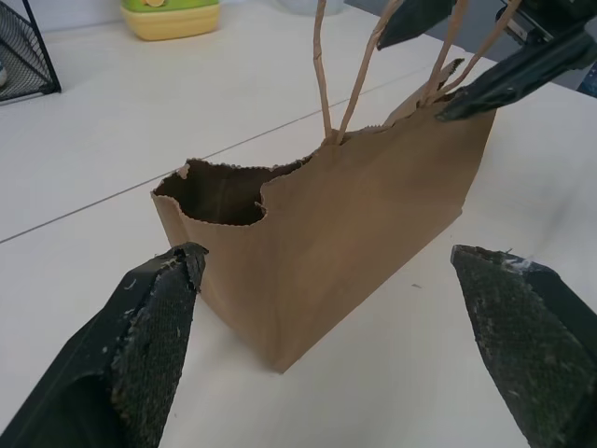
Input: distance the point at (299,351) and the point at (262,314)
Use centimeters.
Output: 5.0 centimeters.
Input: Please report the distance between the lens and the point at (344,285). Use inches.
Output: 8.8 inches.
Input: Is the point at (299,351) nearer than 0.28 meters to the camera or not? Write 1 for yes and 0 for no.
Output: 1
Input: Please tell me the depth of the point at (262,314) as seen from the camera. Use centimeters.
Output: 17.9 centimeters.
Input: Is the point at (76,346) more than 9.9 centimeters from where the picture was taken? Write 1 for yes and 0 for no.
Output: 0
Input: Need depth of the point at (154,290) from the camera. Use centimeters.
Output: 7.2 centimeters.
